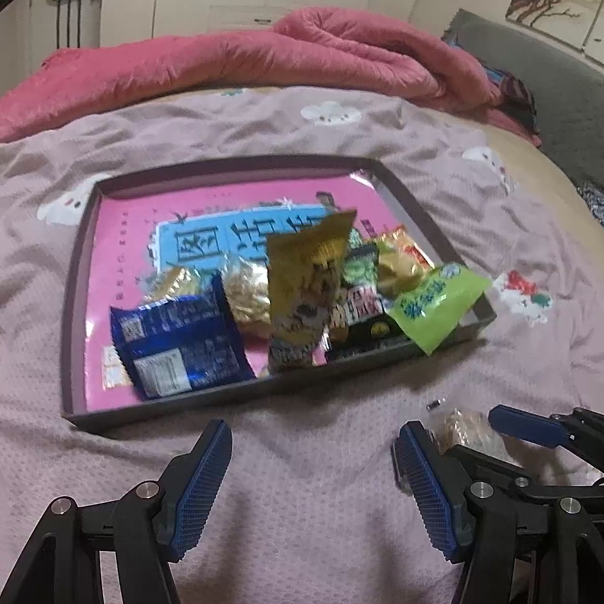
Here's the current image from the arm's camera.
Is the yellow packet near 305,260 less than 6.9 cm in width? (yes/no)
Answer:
Yes
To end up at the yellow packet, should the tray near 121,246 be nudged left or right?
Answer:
right
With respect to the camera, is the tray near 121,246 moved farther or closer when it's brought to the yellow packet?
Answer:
closer
